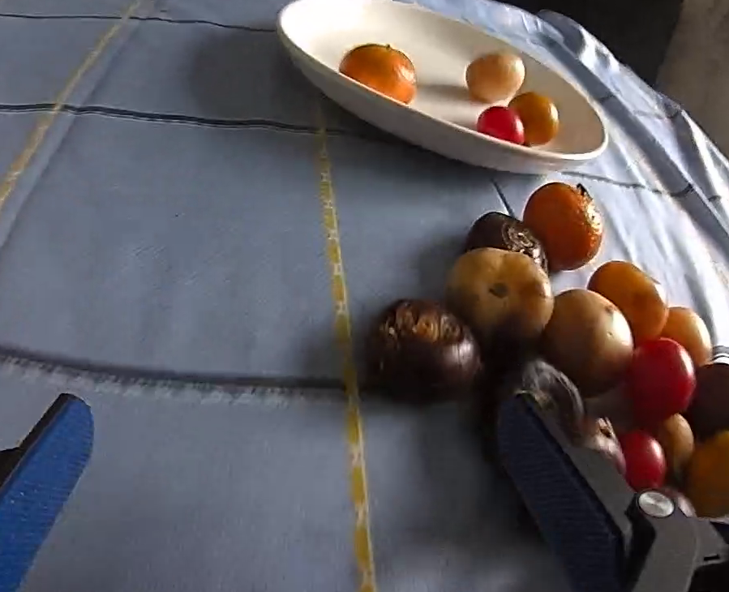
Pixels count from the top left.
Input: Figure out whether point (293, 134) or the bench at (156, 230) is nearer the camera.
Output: bench at (156, 230)
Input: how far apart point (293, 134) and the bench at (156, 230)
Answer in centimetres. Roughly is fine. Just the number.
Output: 11
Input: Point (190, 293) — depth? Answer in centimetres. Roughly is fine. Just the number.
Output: 18
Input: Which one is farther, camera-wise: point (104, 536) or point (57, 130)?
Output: point (57, 130)
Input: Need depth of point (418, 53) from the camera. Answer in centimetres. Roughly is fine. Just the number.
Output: 40
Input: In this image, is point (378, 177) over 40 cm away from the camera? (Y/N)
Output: N
